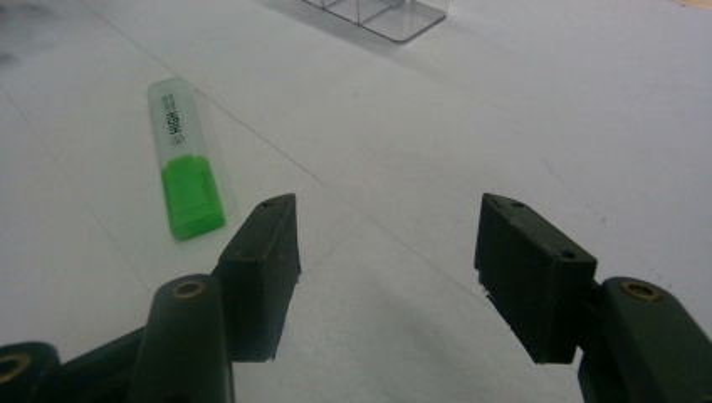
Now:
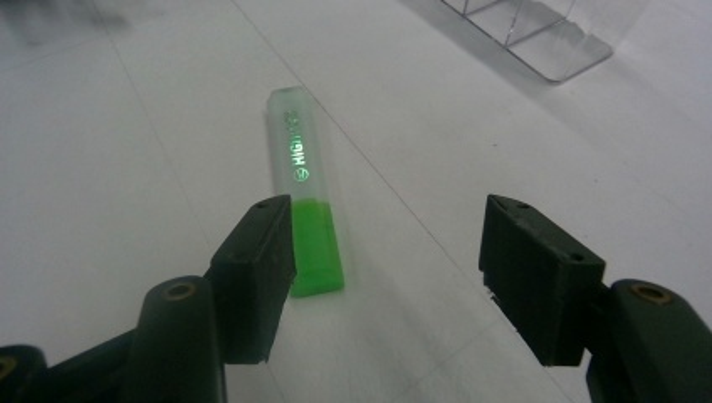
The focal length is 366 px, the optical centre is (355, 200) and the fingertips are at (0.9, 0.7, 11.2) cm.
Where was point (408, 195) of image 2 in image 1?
[283, 144]
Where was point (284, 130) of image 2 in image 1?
[163, 111]
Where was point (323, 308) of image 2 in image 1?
[206, 244]
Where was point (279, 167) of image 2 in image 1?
[160, 141]
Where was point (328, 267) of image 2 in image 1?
[205, 206]
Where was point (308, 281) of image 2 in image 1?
[184, 218]
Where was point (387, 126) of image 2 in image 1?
[261, 98]
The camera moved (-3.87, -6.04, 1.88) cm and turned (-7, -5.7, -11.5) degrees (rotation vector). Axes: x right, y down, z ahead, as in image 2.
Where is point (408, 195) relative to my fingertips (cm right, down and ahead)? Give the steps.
In image 1: (283, 144)
Lens distortion: small
Corrected for the turn = (283, 144) rotated by (7, 5.7, 11.5) degrees = (336, 88)
Shift in y = 88 - 195 = -107 px
Pixels from centre = 88 - 200 = -112 px
Depth = (focal length * move down - pixels from centre * move ahead) / shift = (366 * (-6.04) - (-112) * 1.88) / (-107) = (-2210.64 - (-210.56)) / (-107) = -2000.08 / (-107) = 18.7 cm
Right of the camera = (x - centre x) * depth / focal length = (408 - 355) * 18.7 / 366 = 2.7 cm
Down from the camera = (y - centre y) * depth / focal length = (195 - 200) * 18.7 / 366 = -0.3 cm
Offset = (right, down, depth) - fingertips = (2.7, -0.3, 18.7) - (0.9, 0.7, 11.2) = (1.8, -1.0, 7.5) cm
Would the fingertips close on that exact spot? no
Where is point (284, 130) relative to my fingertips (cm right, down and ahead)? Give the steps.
In image 1: (163, 111)
Lens distortion: small
Corrected for the turn = (163, 111) rotated by (7, 5.7, 11.5) degrees = (226, 34)
Shift in y = 34 - 130 = -96 px
Pixels from centre = 34 - 200 = -166 px
Depth = (focal length * move down - pixels from centre * move ahead) / shift = (366 * (-6.04) - (-166) * 1.88) / (-96) = (-2210.64 - (-312.08)) / (-96) = -1898.56 / (-96) = 19.8 cm
Right of the camera = (x - centre x) * depth / focal length = (284 - 355) * 19.8 / 366 = -3.8 cm
Down from the camera = (y - centre y) * depth / focal length = (130 - 200) * 19.8 / 366 = -3.8 cm
Offset = (right, down, depth) - fingertips = (-3.8, -3.8, 19.8) - (0.9, 0.7, 11.2) = (-4.7, -4.5, 8.6) cm
Would the fingertips close on that exact spot? no
